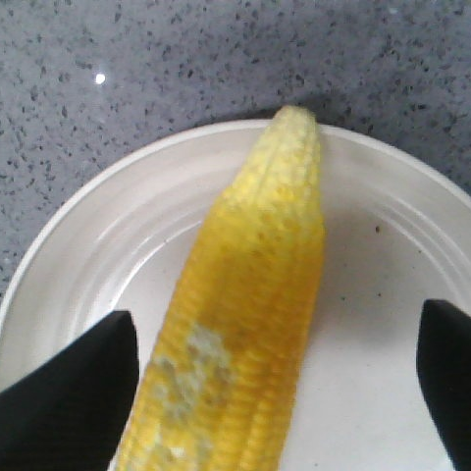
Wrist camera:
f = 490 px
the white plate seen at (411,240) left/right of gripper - right
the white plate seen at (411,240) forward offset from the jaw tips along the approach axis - 5.5 cm
